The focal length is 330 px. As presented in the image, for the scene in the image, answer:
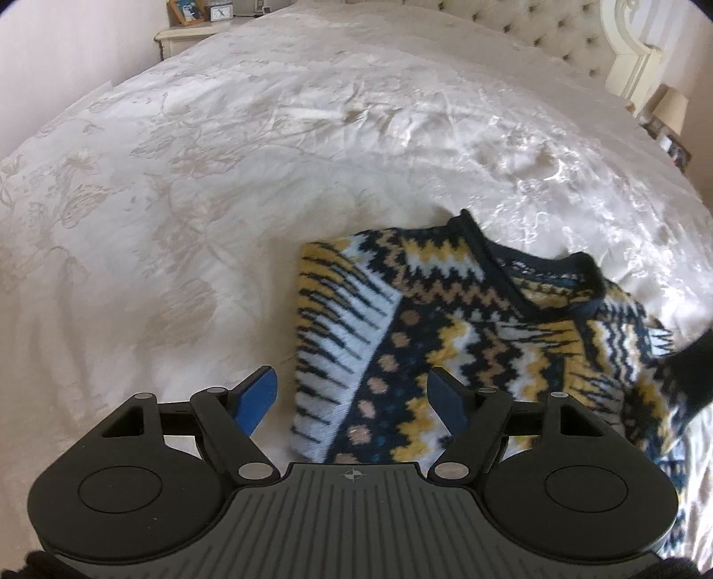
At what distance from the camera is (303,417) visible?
173mm

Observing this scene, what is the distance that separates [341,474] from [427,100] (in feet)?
1.901

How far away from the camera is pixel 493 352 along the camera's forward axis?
0.218 m

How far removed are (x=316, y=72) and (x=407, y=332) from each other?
514 millimetres

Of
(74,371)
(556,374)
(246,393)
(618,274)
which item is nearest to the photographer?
(246,393)

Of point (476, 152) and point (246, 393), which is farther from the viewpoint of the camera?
point (476, 152)

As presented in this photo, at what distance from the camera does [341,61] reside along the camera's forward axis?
22.12 inches

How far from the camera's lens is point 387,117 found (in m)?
0.411

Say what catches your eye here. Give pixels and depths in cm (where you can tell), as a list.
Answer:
- patterned knit sweater [445, 338]: 21.9 cm
- nightstand [187, 33]
- lamp [671, 111]
- white bedspread [222, 177]: 28.6 cm

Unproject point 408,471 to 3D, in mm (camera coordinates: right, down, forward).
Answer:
(11, 36, 61)

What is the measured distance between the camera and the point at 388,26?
846 mm

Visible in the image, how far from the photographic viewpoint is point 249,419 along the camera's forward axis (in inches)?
4.16

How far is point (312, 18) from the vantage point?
0.815m

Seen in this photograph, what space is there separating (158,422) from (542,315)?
288mm

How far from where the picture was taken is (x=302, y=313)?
8.24 inches

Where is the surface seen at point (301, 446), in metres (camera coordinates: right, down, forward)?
(-0.030, 0.083, 0.170)

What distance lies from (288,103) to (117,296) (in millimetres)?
340

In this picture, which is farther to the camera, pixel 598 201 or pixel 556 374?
pixel 598 201
